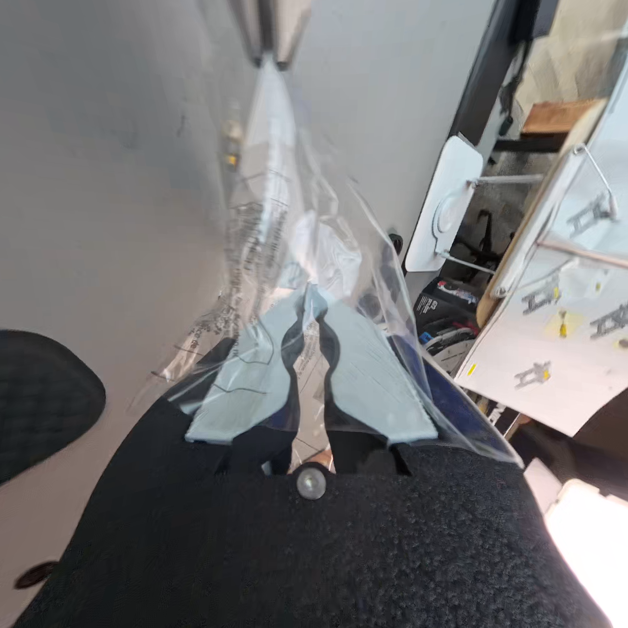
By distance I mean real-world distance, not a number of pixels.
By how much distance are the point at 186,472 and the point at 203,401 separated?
0.02 meters

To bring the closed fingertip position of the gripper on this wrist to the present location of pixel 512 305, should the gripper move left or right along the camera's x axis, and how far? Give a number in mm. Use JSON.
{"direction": "right", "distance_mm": 296}

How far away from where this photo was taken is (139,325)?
25.1 centimetres

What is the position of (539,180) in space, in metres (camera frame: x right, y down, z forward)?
(0.338, -0.200, 0.396)

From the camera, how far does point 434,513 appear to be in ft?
0.16

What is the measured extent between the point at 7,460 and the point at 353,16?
496 mm

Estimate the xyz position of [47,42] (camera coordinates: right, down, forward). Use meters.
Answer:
(-0.154, -0.157, 0.153)

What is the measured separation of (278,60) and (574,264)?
0.46 m

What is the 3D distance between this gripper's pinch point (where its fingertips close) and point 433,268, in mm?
508

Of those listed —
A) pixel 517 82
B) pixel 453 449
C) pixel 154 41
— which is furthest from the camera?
pixel 517 82

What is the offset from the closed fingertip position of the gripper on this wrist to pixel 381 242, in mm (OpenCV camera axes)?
(107, -99, 265)

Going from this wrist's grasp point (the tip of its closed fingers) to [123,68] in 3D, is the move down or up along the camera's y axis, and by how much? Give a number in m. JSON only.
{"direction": "up", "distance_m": 0.149}

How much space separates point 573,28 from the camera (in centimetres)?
184.7

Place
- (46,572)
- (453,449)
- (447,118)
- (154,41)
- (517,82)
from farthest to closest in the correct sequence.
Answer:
(517,82) → (447,118) → (46,572) → (154,41) → (453,449)

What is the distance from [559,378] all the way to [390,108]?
1.503 feet

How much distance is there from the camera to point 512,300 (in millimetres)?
391

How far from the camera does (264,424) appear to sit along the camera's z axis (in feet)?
0.22

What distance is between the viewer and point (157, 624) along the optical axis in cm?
3.6

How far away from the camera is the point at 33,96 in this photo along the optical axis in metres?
0.16

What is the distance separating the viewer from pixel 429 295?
1.922 feet

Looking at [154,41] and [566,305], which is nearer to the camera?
[154,41]

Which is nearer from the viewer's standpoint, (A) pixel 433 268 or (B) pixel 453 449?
(B) pixel 453 449

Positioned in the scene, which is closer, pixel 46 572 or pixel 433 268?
pixel 46 572

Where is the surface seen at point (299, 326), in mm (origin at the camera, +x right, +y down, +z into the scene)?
(-6, 5, 105)

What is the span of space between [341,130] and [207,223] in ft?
0.60

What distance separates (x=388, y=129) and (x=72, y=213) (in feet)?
1.15

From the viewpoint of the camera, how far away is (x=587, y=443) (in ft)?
1.52
